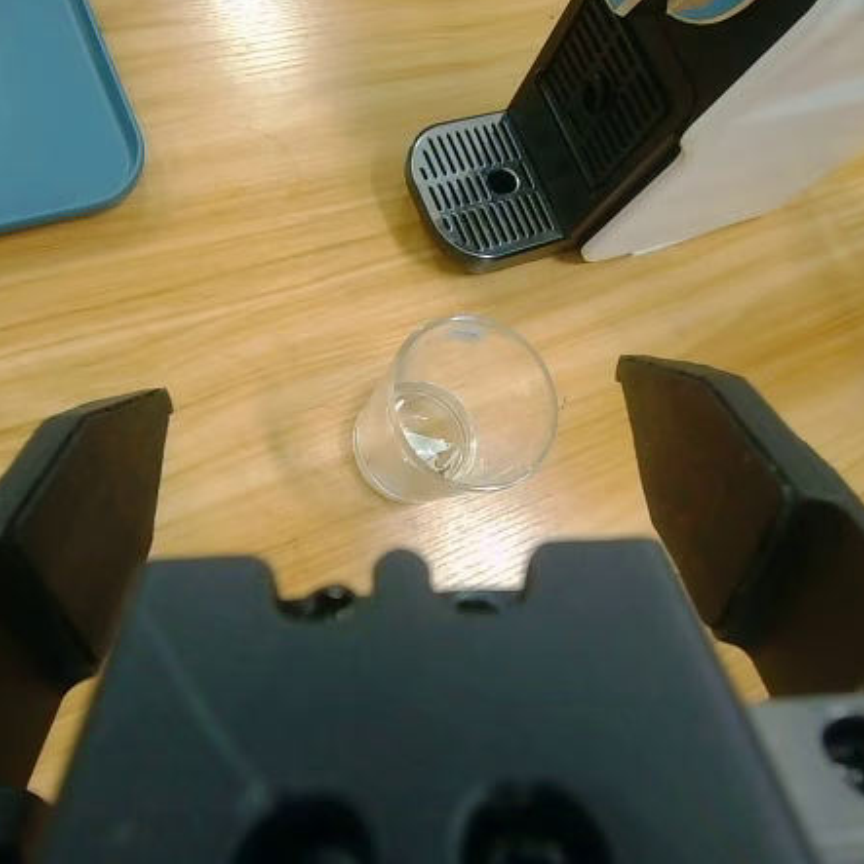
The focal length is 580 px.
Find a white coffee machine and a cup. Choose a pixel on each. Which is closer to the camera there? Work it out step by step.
White coffee machine: at (718, 63), depth ≈ 21.7 cm
Cup: at (459, 420), depth ≈ 31.0 cm
Compare the depths: 21.7 < 31.0
Closer to the camera: white coffee machine
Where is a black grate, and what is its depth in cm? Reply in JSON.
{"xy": [601, 88], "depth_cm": 26.8}
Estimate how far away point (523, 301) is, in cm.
33.9
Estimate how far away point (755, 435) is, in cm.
8.1
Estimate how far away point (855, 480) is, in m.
0.376
